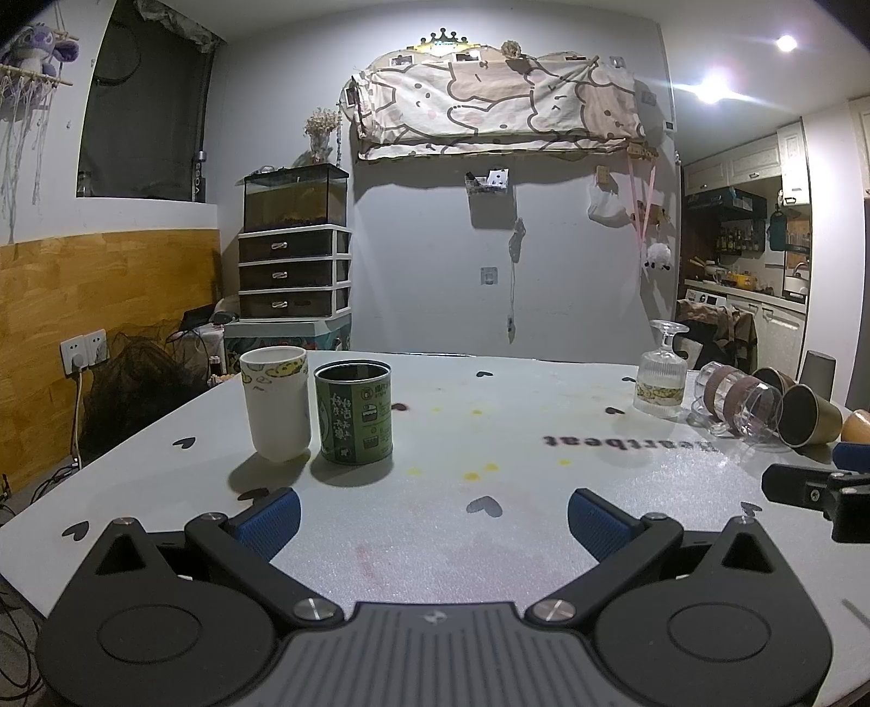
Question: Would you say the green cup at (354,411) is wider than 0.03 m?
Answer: yes

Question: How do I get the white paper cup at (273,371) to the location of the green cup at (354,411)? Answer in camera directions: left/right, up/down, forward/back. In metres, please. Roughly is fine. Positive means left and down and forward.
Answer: -0.07, +0.03, +0.02

